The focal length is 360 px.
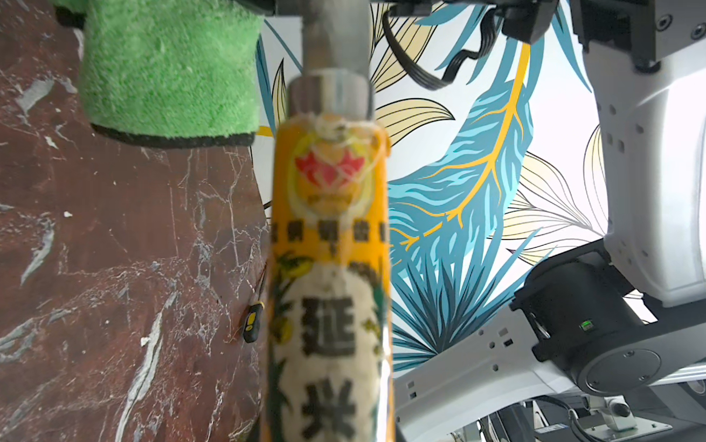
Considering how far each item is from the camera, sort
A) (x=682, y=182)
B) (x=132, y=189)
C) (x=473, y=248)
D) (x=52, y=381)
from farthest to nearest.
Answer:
(x=473, y=248) > (x=132, y=189) > (x=682, y=182) > (x=52, y=381)

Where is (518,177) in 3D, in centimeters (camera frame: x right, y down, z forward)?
(28.1, -7.0, 64.5)

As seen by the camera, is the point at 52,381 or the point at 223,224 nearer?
the point at 52,381

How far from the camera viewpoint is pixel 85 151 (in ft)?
0.73

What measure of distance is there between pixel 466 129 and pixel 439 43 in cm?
13.7

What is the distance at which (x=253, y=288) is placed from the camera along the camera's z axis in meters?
0.49

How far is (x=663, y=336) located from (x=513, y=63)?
435 mm

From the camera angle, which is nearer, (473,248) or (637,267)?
(637,267)

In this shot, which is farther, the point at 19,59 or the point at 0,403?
the point at 19,59

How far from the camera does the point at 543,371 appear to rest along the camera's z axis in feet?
1.06

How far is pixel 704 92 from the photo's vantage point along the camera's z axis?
0.628 feet

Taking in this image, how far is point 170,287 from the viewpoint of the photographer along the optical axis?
11.76 inches

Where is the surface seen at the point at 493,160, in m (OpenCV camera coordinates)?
(0.236, -0.097, 0.636)

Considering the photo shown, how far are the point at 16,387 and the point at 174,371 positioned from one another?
0.13 m

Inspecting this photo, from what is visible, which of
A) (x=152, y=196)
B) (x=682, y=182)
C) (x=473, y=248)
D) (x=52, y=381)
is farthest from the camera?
(x=473, y=248)

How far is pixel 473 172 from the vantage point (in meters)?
0.64

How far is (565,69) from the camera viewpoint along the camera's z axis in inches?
23.13

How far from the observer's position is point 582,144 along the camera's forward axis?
626 millimetres

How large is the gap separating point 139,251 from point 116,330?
5.8 cm

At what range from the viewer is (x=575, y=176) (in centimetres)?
64.4

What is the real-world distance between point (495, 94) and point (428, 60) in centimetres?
12.0

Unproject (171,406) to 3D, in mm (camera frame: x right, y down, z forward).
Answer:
(-143, 135, 276)

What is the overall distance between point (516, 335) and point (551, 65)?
0.44 metres
